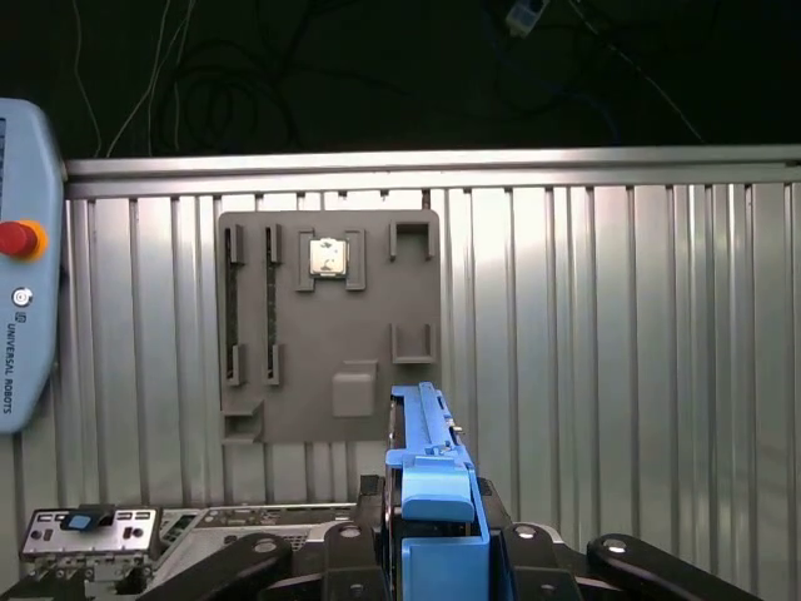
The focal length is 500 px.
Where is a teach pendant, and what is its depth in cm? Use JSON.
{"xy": [26, 263], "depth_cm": 43.2}
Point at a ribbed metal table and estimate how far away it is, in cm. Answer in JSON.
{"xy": [601, 327], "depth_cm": 48.5}
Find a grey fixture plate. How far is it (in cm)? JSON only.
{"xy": [329, 329], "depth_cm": 46.6}
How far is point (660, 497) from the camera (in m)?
0.488
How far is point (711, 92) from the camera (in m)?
1.339
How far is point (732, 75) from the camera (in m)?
1.338
